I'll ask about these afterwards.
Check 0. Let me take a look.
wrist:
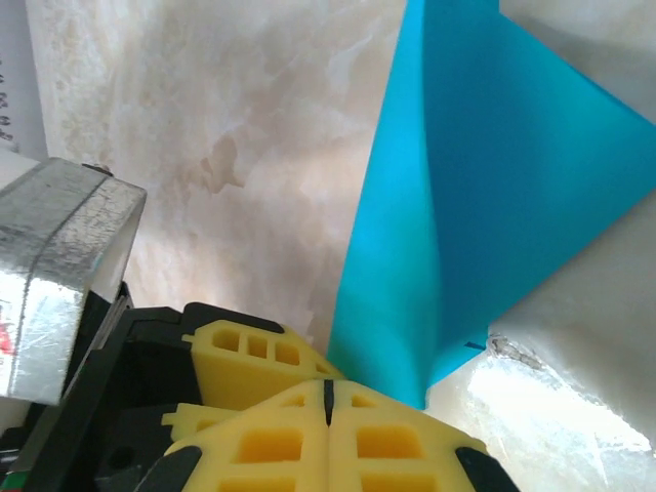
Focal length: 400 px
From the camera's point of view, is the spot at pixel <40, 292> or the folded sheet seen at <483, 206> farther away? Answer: The folded sheet seen at <483, 206>
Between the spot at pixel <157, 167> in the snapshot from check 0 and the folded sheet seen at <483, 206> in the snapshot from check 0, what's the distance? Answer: About 24 centimetres
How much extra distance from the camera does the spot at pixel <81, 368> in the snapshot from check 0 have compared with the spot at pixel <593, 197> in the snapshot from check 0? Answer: About 3 centimetres
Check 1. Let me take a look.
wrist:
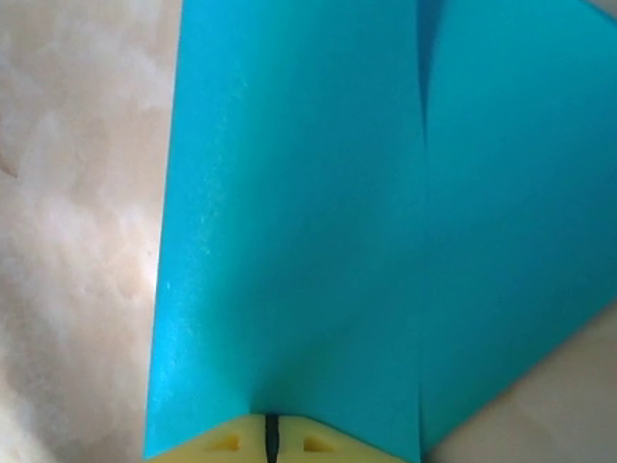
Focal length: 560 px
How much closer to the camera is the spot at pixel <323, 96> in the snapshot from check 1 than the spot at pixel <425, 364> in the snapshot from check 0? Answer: 4 centimetres
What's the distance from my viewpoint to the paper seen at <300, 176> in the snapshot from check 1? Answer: About 8 centimetres
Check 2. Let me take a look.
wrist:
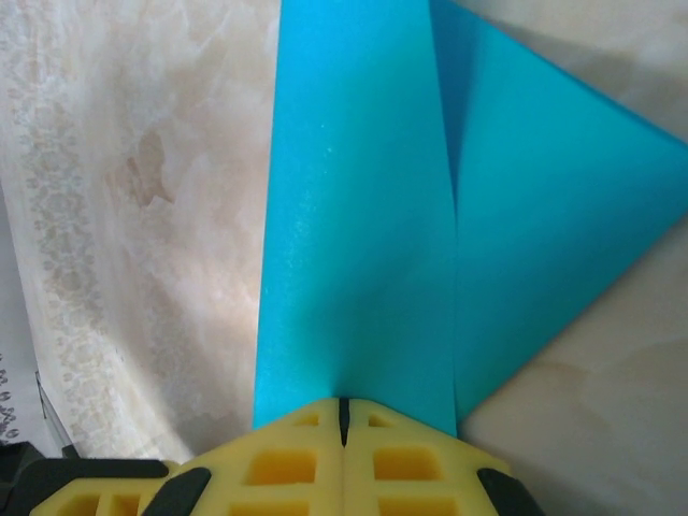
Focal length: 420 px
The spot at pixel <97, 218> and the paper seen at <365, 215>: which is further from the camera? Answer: The spot at pixel <97, 218>
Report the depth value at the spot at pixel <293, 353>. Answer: About 10 centimetres
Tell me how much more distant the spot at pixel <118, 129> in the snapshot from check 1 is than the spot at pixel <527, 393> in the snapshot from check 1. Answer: About 4 centimetres
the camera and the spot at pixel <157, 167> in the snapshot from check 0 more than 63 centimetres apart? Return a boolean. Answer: False
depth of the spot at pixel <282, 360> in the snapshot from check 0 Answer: About 16 centimetres
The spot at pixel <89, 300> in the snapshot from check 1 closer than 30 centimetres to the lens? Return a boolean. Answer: True
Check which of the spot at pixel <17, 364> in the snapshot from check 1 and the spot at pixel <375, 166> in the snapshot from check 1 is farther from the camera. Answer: The spot at pixel <17, 364> in the snapshot from check 1
